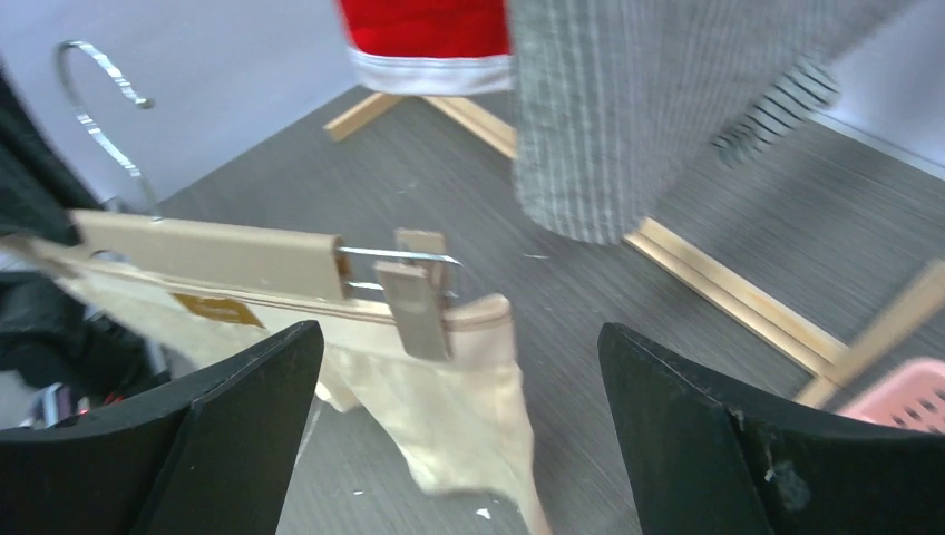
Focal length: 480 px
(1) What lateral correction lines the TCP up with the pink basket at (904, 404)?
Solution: Right by 29.1 cm.
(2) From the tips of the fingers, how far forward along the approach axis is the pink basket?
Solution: Around 5.2 cm.
